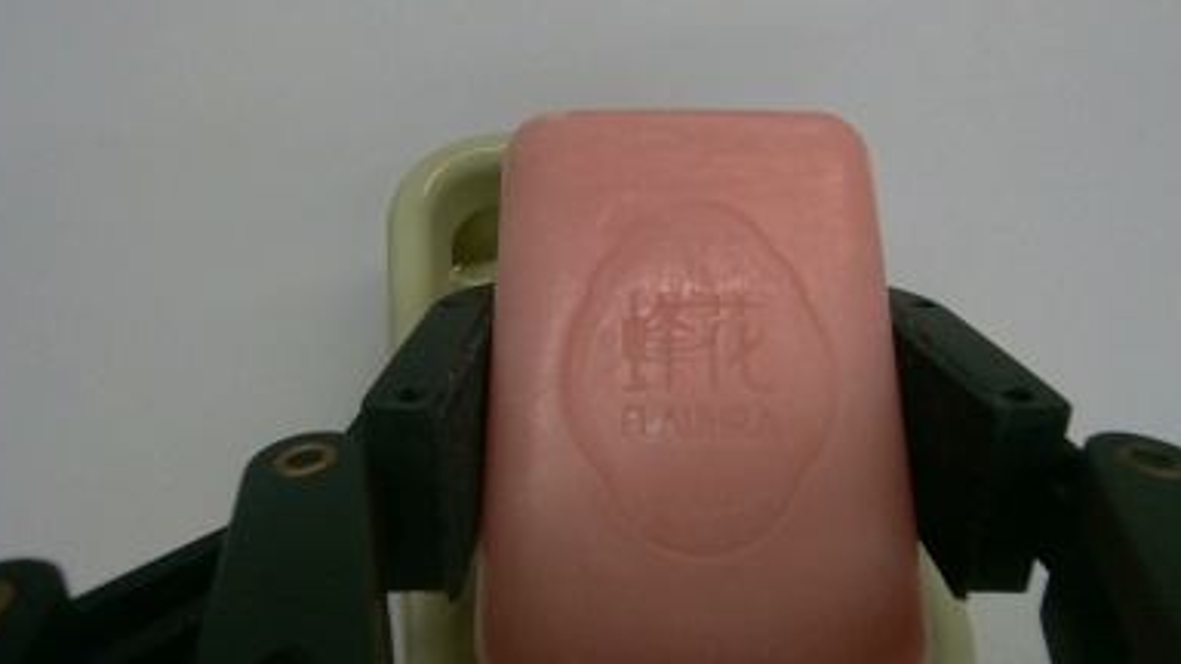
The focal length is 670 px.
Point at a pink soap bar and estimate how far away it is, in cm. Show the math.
Location: (702, 536)
Opposite edges: (493, 387), (896, 387)
Size in the image = 896 − 493 = 403 px
True size ≈ 4.8 cm
Distance from the camera = focal length × true size / size in the image = 670 × 4.8 / 403 = 8.0 cm
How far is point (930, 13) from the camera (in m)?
0.20
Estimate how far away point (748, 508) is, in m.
0.07
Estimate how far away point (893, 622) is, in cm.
7.2
